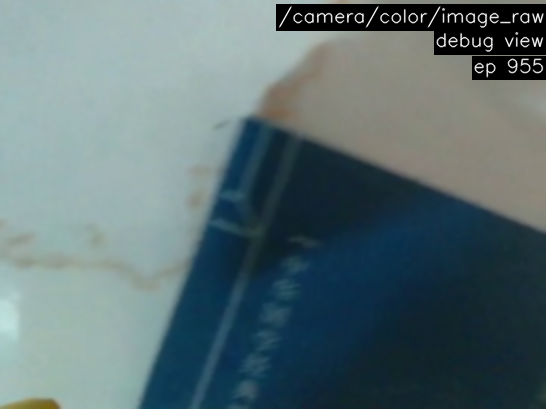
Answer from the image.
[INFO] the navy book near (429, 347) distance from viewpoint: 0.119 meters
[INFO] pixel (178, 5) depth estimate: 0.117 meters
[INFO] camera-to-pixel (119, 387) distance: 0.125 meters
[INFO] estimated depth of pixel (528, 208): 0.126 meters
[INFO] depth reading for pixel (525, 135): 0.124 meters
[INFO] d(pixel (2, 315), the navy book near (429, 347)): 0.085 meters
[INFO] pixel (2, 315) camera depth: 0.122 meters
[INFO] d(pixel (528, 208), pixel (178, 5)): 0.084 meters
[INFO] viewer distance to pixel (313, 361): 0.118 meters
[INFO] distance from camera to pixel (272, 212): 0.114 meters
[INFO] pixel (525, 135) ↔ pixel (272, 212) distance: 0.058 meters
